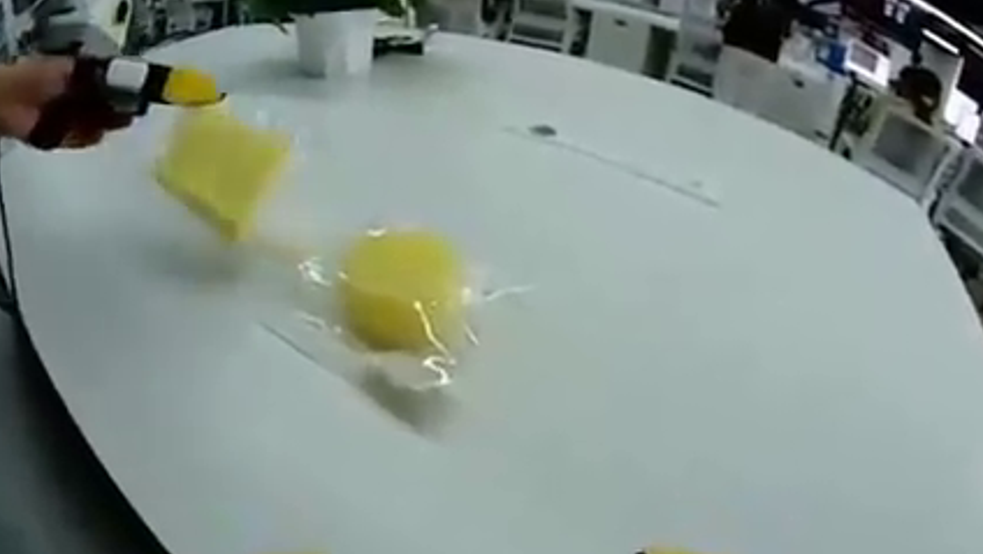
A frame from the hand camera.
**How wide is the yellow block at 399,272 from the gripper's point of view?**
7.5 cm.

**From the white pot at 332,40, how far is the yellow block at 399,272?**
65.9 cm.

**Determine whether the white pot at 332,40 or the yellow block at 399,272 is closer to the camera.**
The yellow block.

